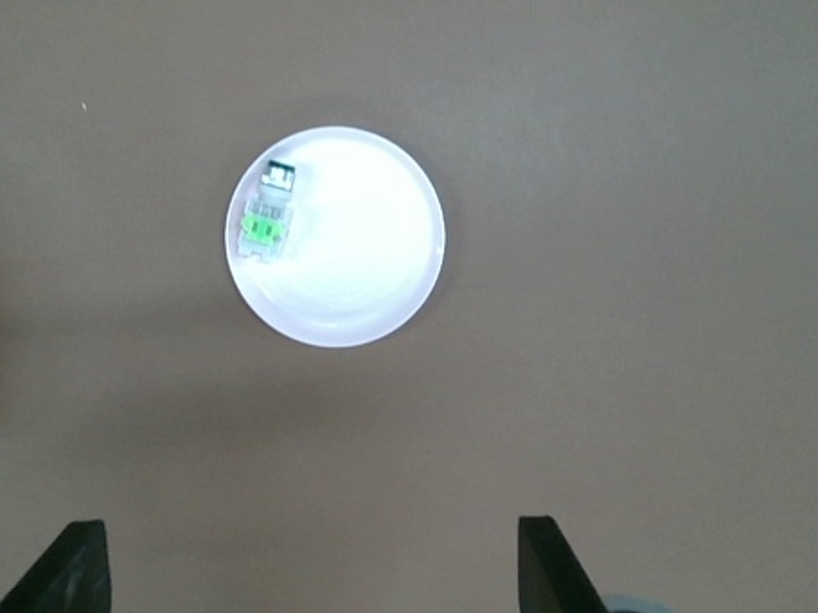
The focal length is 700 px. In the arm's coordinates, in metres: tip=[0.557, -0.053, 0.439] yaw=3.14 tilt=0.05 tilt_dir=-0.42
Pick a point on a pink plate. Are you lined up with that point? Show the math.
Pink plate: pixel (356, 275)
Where the gripper would land: (366, 297)
Gap right in the image ≈ -0.008 m
Gap up in the image ≈ 0.019 m
Image right, in the arm's axes = (cos(yaw), sin(yaw)) = (cos(3.14), sin(3.14)) = (-1.000, 0.002)
Image up, in the arm's axes = (-sin(yaw), cos(yaw)) = (-0.002, -1.000)
Move = gap right × image right + gap up × image up = -0.008 × (-1.000, 0.002) + 0.019 × (-0.002, -1.000) = (0.008, -0.019) m
Goal = tip + move = (0.557, -0.053) + (0.008, -0.019) = (0.565, -0.072) m
Length of the move = √(0.008² + (-0.019)²) = 0.021 m
Lined up (within 0.02 m)? 0.021 ≥ 0.02, so no
